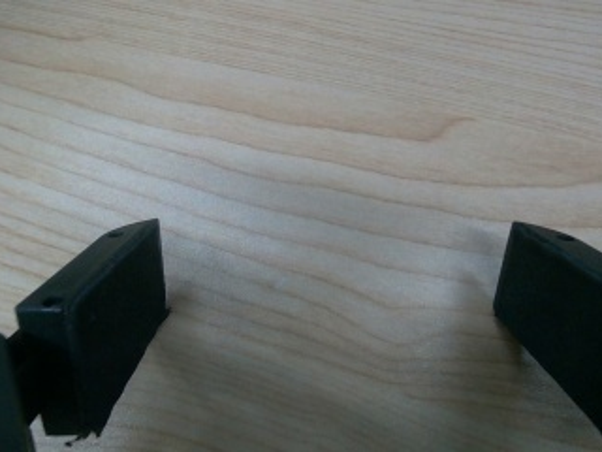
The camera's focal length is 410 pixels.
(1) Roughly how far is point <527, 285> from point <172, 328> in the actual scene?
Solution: Roughly 3.1 in
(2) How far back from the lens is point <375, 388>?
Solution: Roughly 3.6 in
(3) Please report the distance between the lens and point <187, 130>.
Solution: Roughly 4.9 in
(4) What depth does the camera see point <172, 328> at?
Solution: Roughly 3.9 in
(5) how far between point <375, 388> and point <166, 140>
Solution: Roughly 3.6 in
